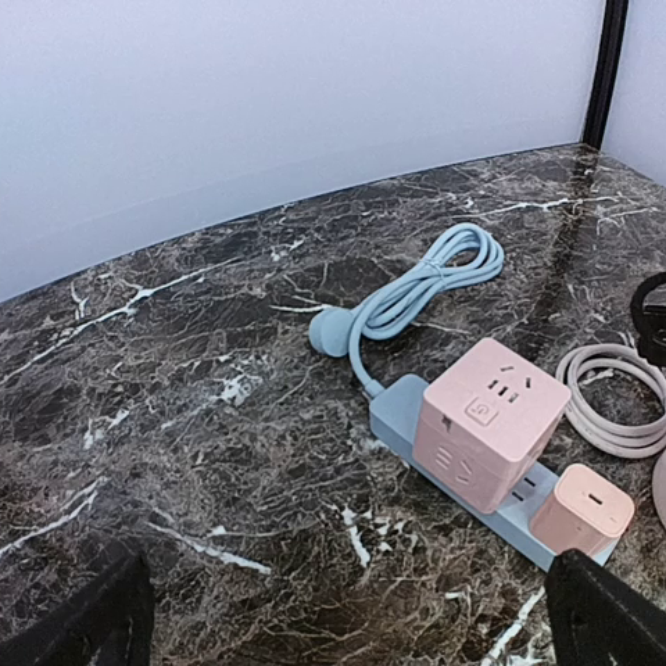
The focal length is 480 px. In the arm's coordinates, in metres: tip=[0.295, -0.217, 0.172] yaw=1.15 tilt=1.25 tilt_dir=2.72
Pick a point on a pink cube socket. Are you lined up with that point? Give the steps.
Pink cube socket: at (489, 418)
Where the gripper would land if lowered vertically: below the image
Error right in the image ≈ 0.064 m
Error up in the image ≈ 0.101 m
Image right, in the arm's axes = (cos(yaw), sin(yaw)) = (cos(1.15), sin(1.15)) = (0.408, 0.913)
Image up, in the arm's axes = (-sin(yaw), cos(yaw)) = (-0.913, 0.408)
Move = error right × image right + error up × image up = 0.064 × (0.408, 0.913) + 0.101 × (-0.913, 0.408) = (-0.066, 0.100) m
Target = tip + move = (0.295, -0.217) + (-0.066, 0.100) = (0.229, -0.117) m
Length of the move = √((-0.066)² + 0.100²) = 0.120 m
Lined up (within 0.02 m)? 0.120 ≥ 0.02, so no
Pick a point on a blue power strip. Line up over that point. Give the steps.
Blue power strip: at (398, 414)
Where the gripper would land if lowered vertically: below the image
Error right in the image ≈ 0.030 m
Error up in the image ≈ 0.151 m
Image right, in the arm's axes = (cos(yaw), sin(yaw)) = (cos(1.15), sin(1.15)) = (0.408, 0.913)
Image up, in the arm's axes = (-sin(yaw), cos(yaw)) = (-0.913, 0.408)
Move = error right × image right + error up × image up = 0.030 × (0.408, 0.913) + 0.151 × (-0.913, 0.408) = (-0.126, 0.089) m
Target = tip + move = (0.295, -0.217) + (-0.126, 0.089) = (0.169, -0.128) m
Length of the move = √((-0.126)² + 0.089²) = 0.154 m
Lined up before the move (within 0.02 m)? 0.154 ≥ 0.02, so no
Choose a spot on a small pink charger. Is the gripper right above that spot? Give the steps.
Small pink charger: at (582, 512)
Where the gripper would land if lowered vertically: below the image
Error right in the image ≈ 0.108 m
Error up in the image ≈ 0.056 m
Image right, in the arm's axes = (cos(yaw), sin(yaw)) = (cos(1.15), sin(1.15)) = (0.408, 0.913)
Image up, in the arm's axes = (-sin(yaw), cos(yaw)) = (-0.913, 0.408)
Move = error right × image right + error up × image up = 0.108 × (0.408, 0.913) + 0.056 × (-0.913, 0.408) = (-0.007, 0.121) m
Target = tip + move = (0.295, -0.217) + (-0.007, 0.121) = (0.288, -0.096) m
Length of the move = √((-0.007)² + 0.121²) = 0.121 m
Lined up (within 0.02 m)? 0.121 ≥ 0.02, so no
